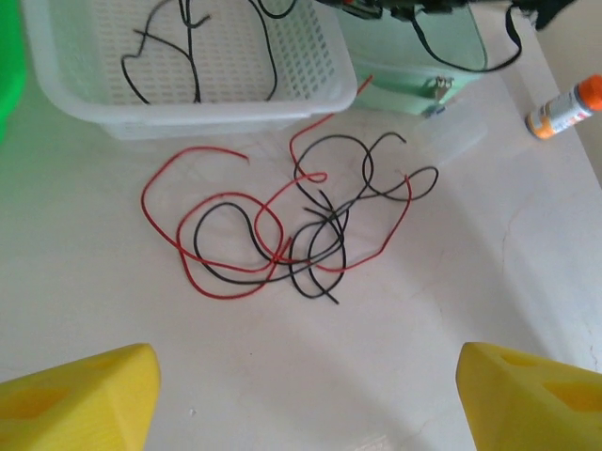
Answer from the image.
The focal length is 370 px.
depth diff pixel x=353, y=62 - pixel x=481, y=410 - 12.4 inches
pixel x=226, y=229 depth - 14.8 inches
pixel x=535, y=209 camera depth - 22.5 inches
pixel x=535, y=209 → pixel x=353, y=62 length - 15.2 inches
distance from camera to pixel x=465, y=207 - 20.3 inches
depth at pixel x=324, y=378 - 14.5 inches
